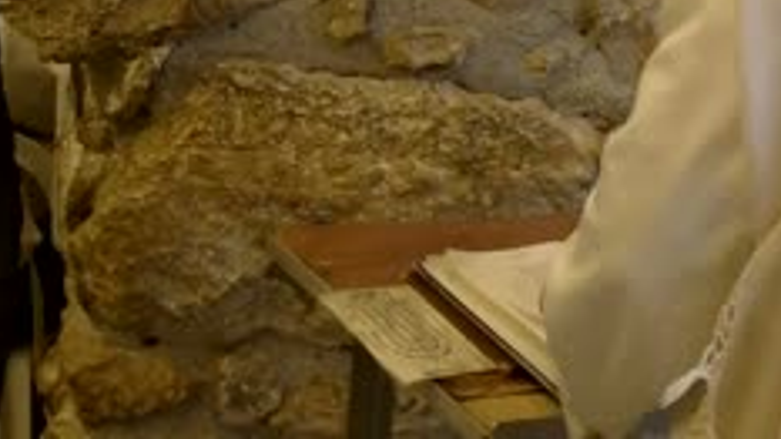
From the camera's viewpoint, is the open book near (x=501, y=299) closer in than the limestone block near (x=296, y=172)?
Yes.
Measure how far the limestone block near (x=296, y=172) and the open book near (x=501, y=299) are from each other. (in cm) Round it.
approx 84 cm
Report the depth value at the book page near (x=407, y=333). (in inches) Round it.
I'd estimate 97 in.
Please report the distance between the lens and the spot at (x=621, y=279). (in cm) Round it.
Looks like 221 cm.
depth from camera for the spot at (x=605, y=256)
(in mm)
Around 2223 mm.
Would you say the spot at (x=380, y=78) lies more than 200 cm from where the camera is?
Yes.
